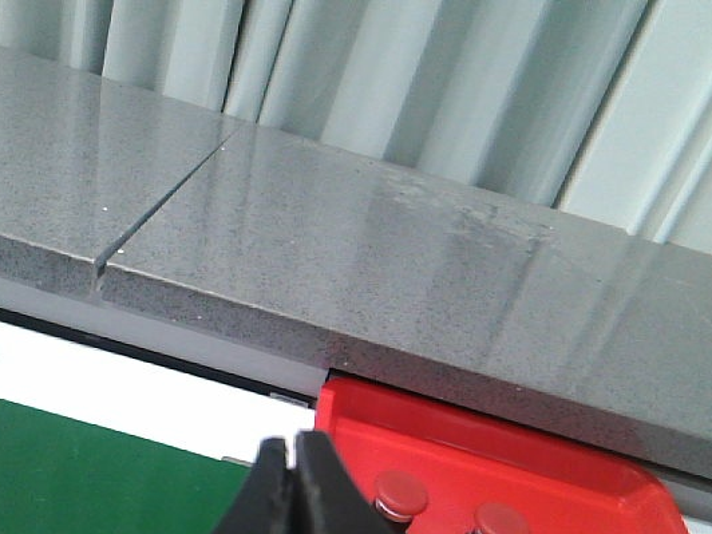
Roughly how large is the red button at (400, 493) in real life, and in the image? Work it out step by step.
Physical size ≈ 3.8 cm
Edge pixels: (375, 481), (426, 507)
Apparent size = √((426 - 375)² + (507 - 481)²) = 57 px
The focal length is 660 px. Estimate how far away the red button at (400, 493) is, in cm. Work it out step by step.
Depth = focal length · physical size / apparent size = 660 · 3.8 / 57 = 44.0 cm
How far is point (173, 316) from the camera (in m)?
0.591
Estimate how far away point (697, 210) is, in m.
1.105
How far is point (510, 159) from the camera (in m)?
1.144
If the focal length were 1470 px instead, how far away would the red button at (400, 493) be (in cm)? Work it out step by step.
Depth = focal length · physical size / apparent size = 1470 · 3.8 / 57 = 98.0 cm
